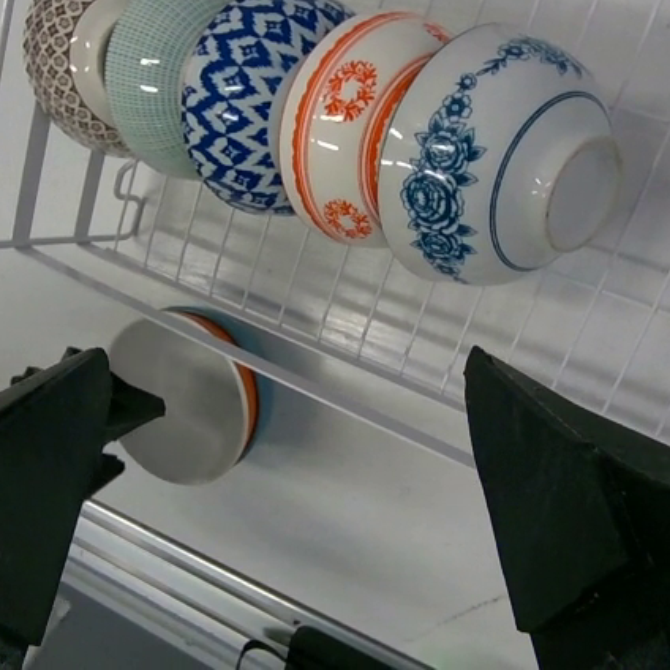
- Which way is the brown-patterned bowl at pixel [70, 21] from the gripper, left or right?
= left
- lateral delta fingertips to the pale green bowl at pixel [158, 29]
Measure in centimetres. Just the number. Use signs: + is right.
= -6.5
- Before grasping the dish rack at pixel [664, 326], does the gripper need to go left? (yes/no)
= no
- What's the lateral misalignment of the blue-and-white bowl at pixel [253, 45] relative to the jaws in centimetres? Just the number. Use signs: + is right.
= -1.9
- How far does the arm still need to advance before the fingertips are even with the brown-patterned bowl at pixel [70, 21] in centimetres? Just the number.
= 21.8
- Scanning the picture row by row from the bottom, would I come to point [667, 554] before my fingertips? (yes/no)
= yes
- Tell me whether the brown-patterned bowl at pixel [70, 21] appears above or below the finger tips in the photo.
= above
